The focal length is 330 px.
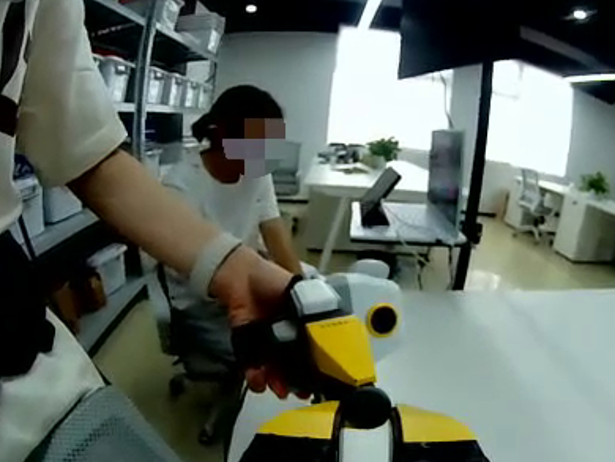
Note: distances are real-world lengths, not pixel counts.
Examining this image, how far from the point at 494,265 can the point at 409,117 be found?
2294 millimetres

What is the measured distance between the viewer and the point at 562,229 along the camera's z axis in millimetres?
3226

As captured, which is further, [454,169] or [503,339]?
[454,169]

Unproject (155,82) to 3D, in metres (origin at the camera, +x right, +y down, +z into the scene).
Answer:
(-1.082, -1.014, 1.982)

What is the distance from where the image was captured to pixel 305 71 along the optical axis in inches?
160.76

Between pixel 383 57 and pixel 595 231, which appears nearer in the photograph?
pixel 595 231

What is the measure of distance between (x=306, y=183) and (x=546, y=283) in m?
2.391

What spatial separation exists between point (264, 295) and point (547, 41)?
14.902 ft

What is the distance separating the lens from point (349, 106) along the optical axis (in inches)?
164.48

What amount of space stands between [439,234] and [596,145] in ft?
18.232

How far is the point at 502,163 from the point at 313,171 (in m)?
3.247

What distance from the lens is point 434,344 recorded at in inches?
20.05

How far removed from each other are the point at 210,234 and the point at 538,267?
3.588 metres

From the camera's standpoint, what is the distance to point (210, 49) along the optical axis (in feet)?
8.858

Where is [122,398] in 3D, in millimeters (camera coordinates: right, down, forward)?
(-159, 133, 221)

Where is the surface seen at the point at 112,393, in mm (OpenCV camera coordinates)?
(-164, 127, 215)

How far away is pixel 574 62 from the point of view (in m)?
3.251

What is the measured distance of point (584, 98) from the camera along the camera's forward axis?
370.3 cm

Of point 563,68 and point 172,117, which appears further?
point 563,68

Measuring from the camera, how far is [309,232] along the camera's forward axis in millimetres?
3096

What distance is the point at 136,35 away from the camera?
68.02 inches

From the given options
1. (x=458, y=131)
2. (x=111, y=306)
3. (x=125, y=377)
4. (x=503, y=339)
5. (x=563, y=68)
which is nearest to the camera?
(x=503, y=339)

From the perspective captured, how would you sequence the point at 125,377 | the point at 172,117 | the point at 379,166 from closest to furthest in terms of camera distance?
the point at 125,377 < the point at 172,117 < the point at 379,166
